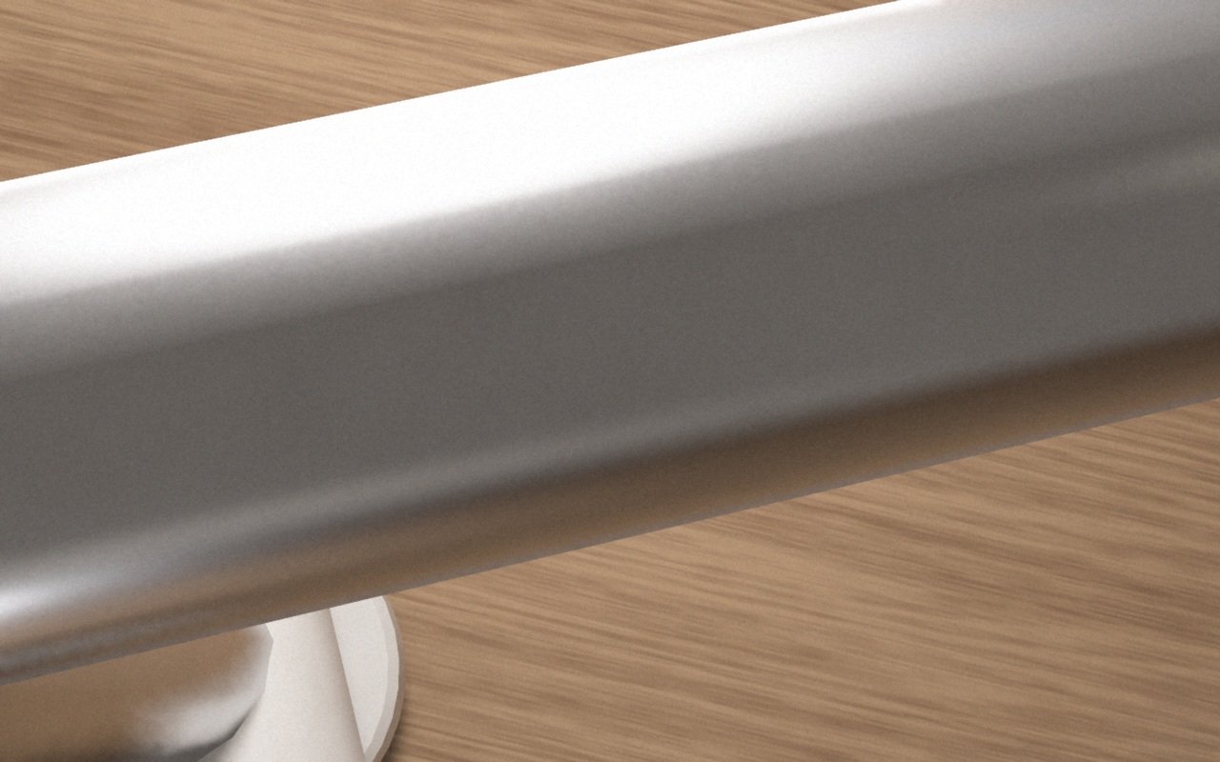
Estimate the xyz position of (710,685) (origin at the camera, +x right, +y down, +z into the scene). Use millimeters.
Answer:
(42, 127, 815)

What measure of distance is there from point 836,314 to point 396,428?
0.069 m

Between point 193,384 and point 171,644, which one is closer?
point 193,384

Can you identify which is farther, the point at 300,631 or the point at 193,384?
the point at 300,631

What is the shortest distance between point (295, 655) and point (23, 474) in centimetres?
42.1

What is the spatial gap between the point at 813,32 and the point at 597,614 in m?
0.526

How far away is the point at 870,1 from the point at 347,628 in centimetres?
36.1

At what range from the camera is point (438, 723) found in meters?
0.812

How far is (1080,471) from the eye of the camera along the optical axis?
834 millimetres

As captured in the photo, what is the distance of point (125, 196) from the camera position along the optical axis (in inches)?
11.63

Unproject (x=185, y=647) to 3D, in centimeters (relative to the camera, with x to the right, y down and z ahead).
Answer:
(-13.0, 8.2, 60.1)

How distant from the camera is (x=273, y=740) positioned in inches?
26.53

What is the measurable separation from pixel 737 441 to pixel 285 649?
417mm

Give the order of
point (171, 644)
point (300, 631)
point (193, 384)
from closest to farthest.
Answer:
1. point (193, 384)
2. point (171, 644)
3. point (300, 631)

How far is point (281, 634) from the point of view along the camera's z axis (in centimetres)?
69.0

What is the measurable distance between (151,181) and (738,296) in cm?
9.1

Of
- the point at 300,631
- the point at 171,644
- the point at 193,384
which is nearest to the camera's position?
the point at 193,384

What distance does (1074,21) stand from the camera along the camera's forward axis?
12.32 inches

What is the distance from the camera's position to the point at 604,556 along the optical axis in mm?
826

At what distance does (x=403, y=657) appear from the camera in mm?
807

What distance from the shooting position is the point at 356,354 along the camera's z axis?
0.285m

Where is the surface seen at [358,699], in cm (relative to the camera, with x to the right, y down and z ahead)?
(-10.0, 12.7, 77.9)

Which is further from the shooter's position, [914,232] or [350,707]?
[350,707]
